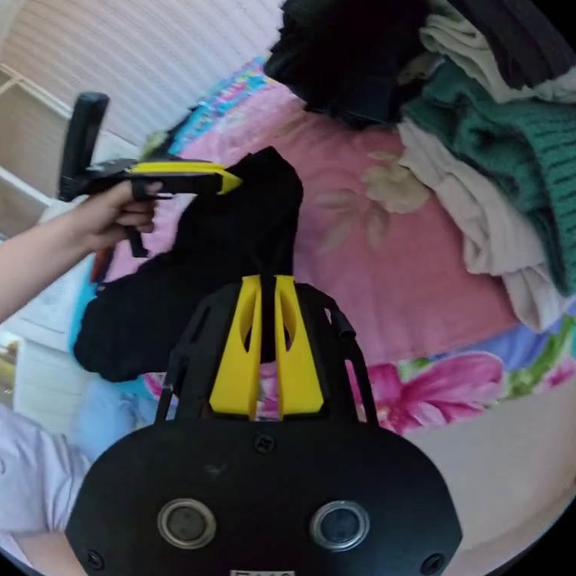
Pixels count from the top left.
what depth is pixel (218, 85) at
It's about 1.165 m away.
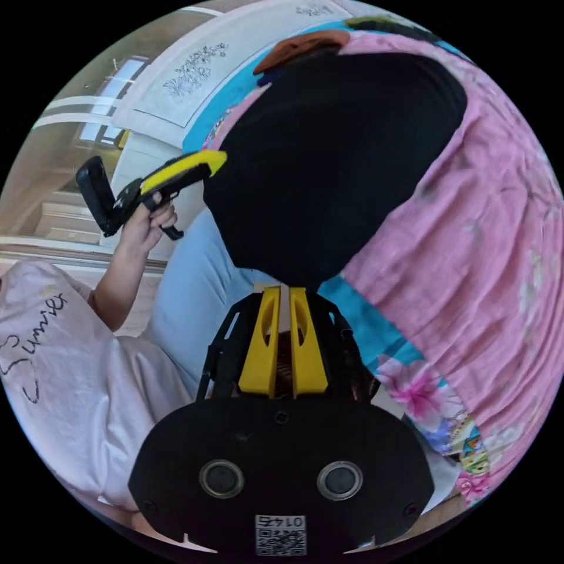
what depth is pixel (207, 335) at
It's about 0.258 m away.
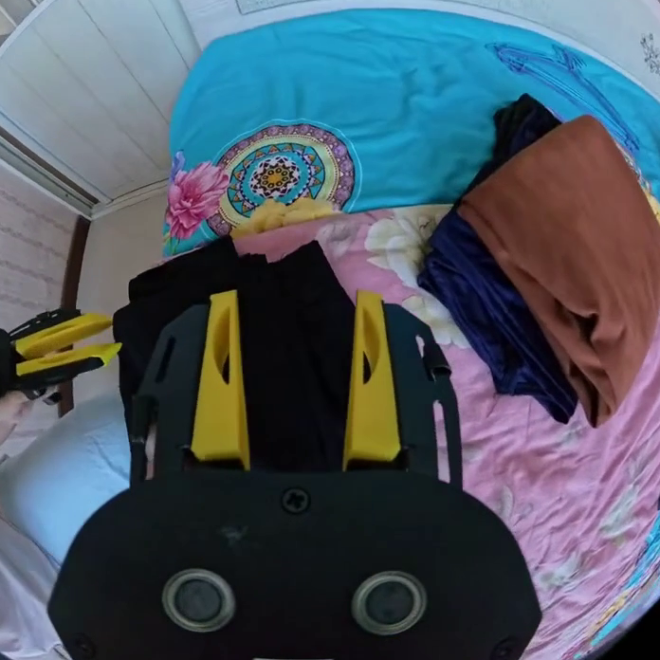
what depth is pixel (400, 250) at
It's about 0.281 m away.
